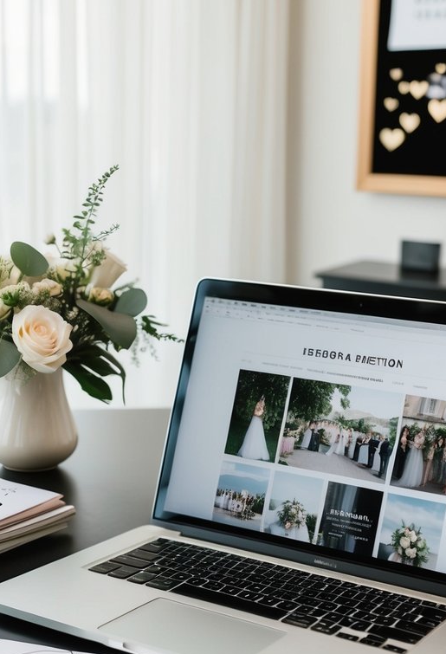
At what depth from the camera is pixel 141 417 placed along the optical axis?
1.61 metres

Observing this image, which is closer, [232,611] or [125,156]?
[232,611]

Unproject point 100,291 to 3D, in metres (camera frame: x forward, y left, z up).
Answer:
(1.23, 0.15, 0.04)

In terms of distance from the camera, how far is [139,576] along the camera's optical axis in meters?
0.92

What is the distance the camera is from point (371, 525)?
3.07ft

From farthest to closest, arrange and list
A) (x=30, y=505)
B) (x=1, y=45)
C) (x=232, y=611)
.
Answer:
(x=1, y=45) → (x=30, y=505) → (x=232, y=611)

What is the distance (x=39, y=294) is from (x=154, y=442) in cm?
37

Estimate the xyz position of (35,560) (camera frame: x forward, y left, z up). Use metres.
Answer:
(0.99, 0.19, -0.24)

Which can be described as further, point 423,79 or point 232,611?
point 423,79

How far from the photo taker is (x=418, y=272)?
2.73 metres

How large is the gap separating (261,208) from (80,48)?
0.80 m

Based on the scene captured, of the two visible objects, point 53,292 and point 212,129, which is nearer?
point 53,292

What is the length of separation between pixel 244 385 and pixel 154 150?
6.26ft

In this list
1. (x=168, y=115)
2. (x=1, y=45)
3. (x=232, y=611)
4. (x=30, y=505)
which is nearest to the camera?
(x=232, y=611)

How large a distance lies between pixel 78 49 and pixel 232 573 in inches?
75.7

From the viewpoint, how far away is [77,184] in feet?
8.56

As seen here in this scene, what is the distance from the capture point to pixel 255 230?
3104 millimetres

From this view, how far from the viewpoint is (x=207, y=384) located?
1076 millimetres

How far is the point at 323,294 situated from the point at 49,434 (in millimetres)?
424

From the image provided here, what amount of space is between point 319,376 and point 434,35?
6.78ft

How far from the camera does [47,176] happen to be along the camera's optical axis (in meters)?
2.53

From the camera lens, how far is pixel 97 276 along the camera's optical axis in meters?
1.23

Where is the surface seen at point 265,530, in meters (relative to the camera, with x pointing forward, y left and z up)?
(0.99, -0.04, -0.21)
